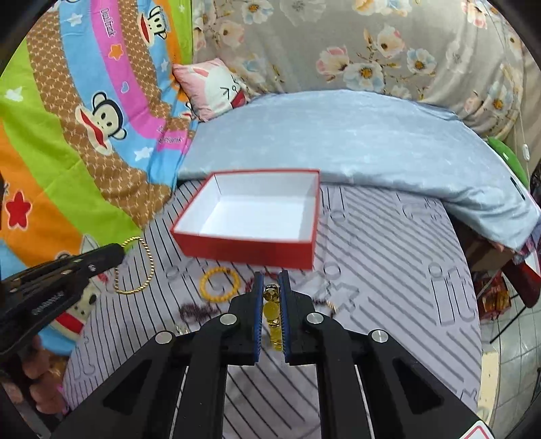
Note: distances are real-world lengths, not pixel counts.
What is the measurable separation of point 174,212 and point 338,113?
2.302ft

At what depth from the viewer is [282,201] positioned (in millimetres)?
428

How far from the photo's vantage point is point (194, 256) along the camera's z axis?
1.159 feet

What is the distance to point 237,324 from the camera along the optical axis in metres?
0.072

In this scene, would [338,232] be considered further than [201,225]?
No

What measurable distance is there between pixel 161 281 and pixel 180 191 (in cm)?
28.5

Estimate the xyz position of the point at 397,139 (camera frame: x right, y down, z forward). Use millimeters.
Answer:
(390, -273, 523)

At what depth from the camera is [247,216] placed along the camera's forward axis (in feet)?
1.352

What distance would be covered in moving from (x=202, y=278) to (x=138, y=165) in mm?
423

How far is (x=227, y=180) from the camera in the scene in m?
0.443

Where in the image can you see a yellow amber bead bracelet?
(272,314)

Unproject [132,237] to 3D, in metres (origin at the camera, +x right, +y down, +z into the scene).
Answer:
(-0.340, 0.026, 0.431)

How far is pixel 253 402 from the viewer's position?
0.183 metres

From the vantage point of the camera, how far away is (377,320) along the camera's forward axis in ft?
0.751

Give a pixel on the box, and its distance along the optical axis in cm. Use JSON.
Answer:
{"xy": [246, 250], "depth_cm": 29.6}

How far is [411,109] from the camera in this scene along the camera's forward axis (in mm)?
746

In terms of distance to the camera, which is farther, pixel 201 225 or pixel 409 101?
pixel 409 101

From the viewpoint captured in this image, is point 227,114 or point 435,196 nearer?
point 435,196

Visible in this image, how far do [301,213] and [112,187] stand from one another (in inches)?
18.54
